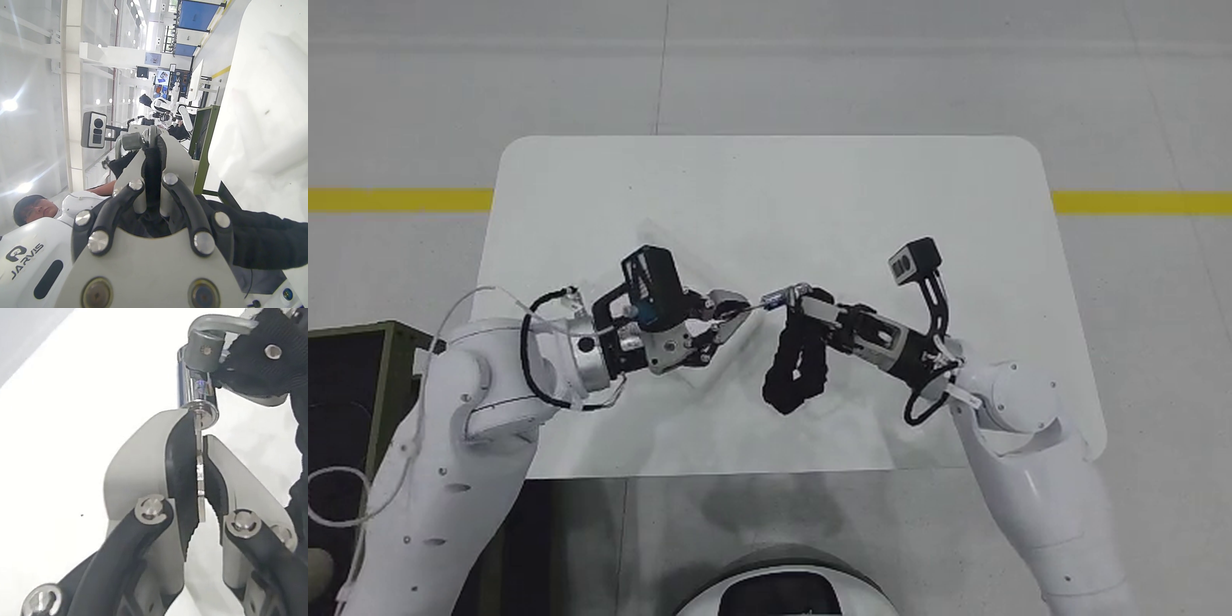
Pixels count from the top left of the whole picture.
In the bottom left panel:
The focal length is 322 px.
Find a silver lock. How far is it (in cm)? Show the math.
Position in the image: (202, 363)
Edges: (186, 365), (231, 316)
Span in the image = sqrt((231 - 186)^2 + (365 - 316)^2) = 67 px
True span ≈ 3.0 cm
Depth = focal length * true span / span in the image = 322 * 3.0 / 67 = 14.4 cm
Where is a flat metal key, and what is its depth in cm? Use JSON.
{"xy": [200, 464], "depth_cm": 11.6}
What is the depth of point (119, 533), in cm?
8.6
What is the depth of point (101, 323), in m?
0.59
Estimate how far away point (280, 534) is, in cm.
8.7
